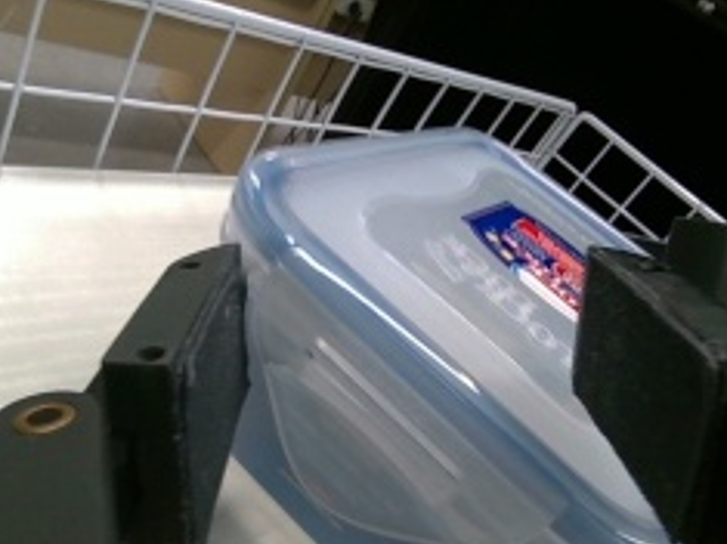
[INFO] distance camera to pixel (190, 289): 93 mm.
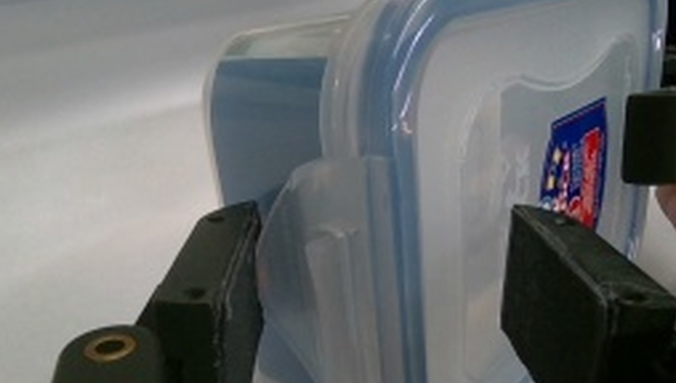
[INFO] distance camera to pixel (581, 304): 73 mm.
